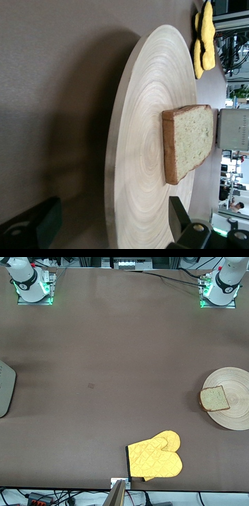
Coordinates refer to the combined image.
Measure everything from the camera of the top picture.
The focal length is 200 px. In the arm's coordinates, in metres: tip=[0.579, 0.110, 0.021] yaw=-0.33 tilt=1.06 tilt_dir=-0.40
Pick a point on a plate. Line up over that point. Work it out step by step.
Plate: pixel (152, 130)
Going straight down, the gripper lands at: (87, 194)
Offset right in the image ≈ 0.124 m
Offset up in the image ≈ 0.039 m
Image right, in the arm's axes = (cos(yaw), sin(yaw)) = (cos(-0.33), sin(-0.33)) = (0.946, -0.324)
Image up, in the arm's axes = (-sin(yaw), cos(yaw)) = (0.324, 0.946)
Move = offset right × image right + offset up × image up = 0.124 × (0.946, -0.324) + 0.039 × (0.324, 0.946) = (0.130, -0.003) m
New position = tip + move = (0.579, 0.110) + (0.130, -0.003) = (0.709, 0.107) m
Length of the move = √(0.130² + (-0.003)²) = 0.130 m
Lined up to begin with (within 0.02 m)? 0.130 ≥ 0.02, so no
